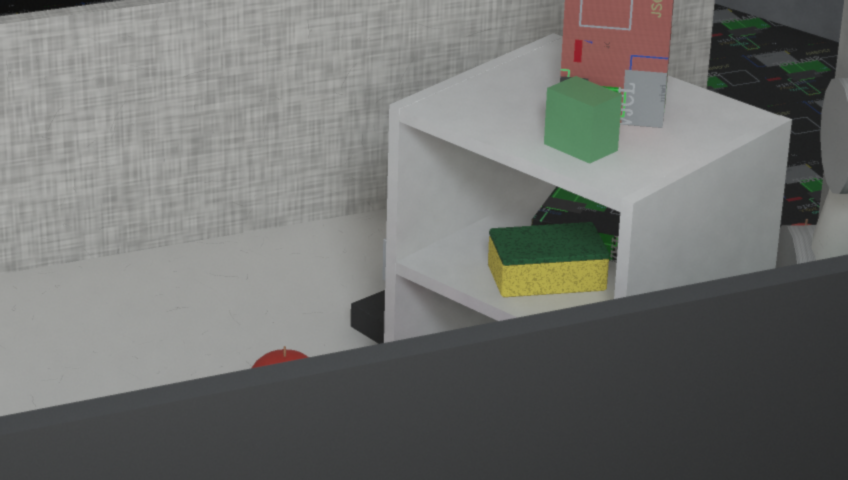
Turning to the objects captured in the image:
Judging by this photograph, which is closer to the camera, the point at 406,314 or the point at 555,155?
the point at 555,155

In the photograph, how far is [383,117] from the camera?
8.586 feet

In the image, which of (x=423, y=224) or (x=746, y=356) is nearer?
(x=746, y=356)

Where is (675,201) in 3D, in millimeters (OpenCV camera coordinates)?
(216, -33, 2026)

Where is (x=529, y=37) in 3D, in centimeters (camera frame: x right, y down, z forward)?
(11.8, -22.7, 264.6)

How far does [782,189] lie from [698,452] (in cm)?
62.4

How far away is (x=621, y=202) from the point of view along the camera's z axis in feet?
6.508

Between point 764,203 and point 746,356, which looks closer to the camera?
point 746,356

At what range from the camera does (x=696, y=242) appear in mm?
2076

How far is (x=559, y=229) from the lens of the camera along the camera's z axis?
7.168 feet

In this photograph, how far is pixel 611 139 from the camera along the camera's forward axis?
80.77 inches

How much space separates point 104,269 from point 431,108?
55.0 cm

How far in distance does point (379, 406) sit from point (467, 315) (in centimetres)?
86.3

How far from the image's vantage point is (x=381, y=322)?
239.0 cm

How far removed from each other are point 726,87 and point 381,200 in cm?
261.3

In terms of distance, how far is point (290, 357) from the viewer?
2.246 metres

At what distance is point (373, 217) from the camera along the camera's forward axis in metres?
2.653

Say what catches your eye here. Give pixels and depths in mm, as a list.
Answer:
- block (582, 119): 2029 mm
